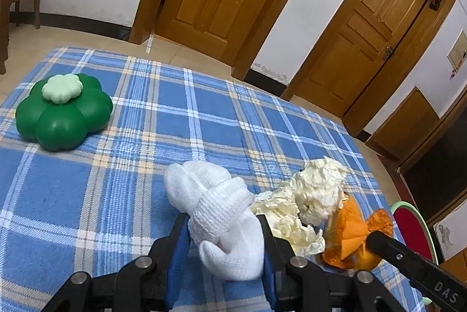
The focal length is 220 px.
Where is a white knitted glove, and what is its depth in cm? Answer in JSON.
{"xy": [226, 231], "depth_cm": 10.0}
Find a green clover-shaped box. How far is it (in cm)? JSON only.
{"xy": [58, 126], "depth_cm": 13.6}
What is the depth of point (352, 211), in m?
0.170
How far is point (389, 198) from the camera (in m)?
1.592
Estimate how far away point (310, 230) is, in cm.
14.7
